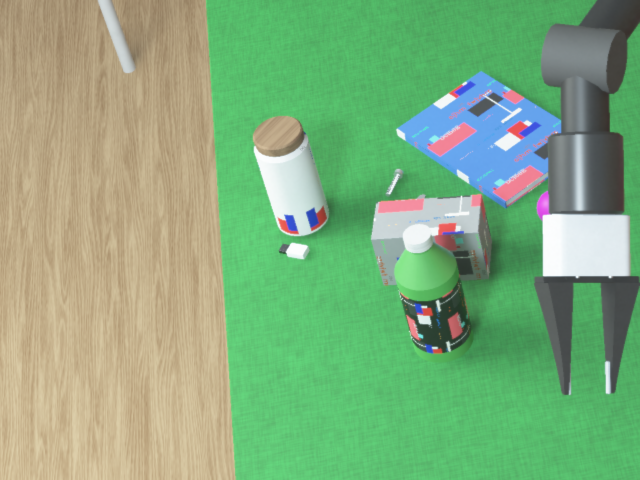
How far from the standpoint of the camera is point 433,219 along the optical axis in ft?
7.21

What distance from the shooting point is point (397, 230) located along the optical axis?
2.20 m

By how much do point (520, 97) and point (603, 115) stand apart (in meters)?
0.63

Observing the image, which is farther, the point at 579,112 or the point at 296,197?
the point at 296,197

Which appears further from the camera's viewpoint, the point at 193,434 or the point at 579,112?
the point at 193,434

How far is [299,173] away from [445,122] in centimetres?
24.0

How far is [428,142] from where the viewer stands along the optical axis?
2393mm

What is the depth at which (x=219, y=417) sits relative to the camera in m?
3.45

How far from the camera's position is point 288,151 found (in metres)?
2.24

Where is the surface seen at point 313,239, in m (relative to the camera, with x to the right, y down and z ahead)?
(-0.008, -0.001, 2.328)

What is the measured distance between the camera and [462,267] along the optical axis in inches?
87.00

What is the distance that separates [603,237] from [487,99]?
2.185ft

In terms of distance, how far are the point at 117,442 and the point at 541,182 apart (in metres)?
1.37

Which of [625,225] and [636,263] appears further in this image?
[636,263]

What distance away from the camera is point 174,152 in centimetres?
399.8

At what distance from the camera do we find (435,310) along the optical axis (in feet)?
6.85

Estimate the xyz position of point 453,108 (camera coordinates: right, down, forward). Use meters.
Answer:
(0.165, -0.163, 2.428)
